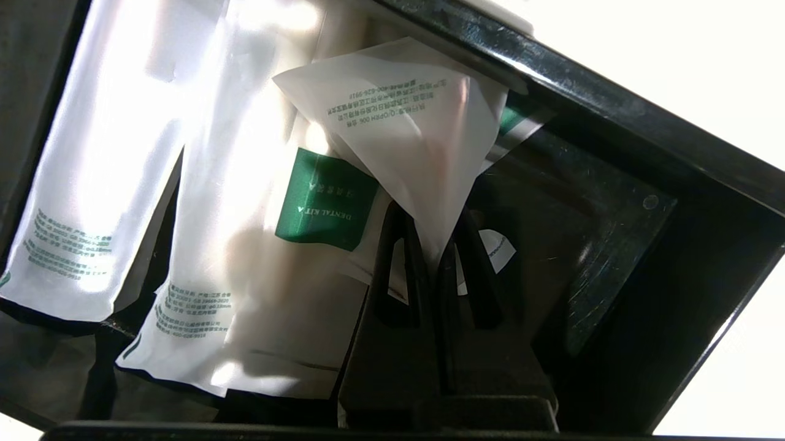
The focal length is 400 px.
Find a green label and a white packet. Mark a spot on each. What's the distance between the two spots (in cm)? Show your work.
Green label: at (331, 192), depth ≈ 12.8 cm
White packet: at (113, 146), depth ≈ 12.4 cm
Offset in the image plane ≈ 6.9 cm
Depth offset = 12.8 - 12.4 = 0.4 cm
Straight-line distance = sqrt(offset in the image plane^2 + depth offset^2) = sqrt(6.9^2 + 0.4^2) = 6.9 cm
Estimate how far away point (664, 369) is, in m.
0.110
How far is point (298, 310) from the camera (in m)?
0.136
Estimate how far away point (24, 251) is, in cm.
12.7
